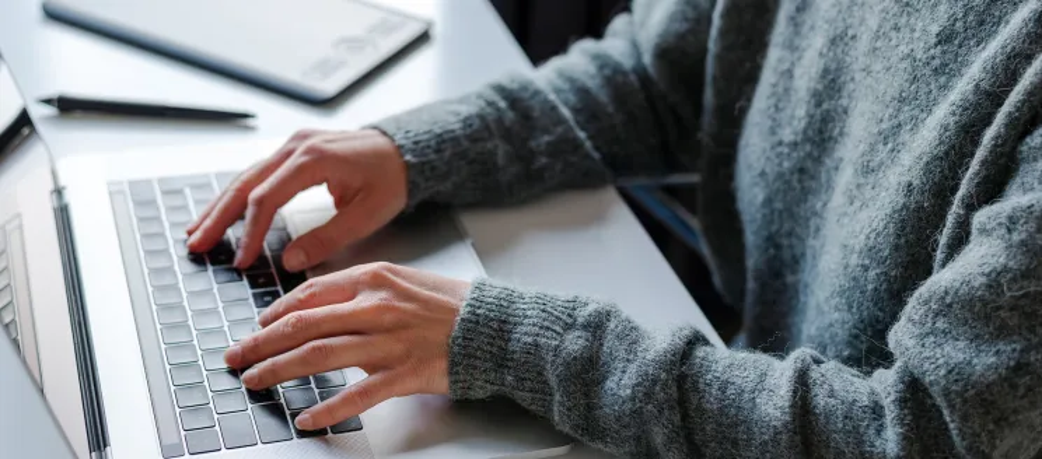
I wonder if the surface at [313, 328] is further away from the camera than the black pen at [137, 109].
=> no
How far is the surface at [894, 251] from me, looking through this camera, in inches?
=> 46.3 inches, roughly.
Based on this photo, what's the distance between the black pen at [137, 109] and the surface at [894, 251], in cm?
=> About 54.3 centimetres apart.
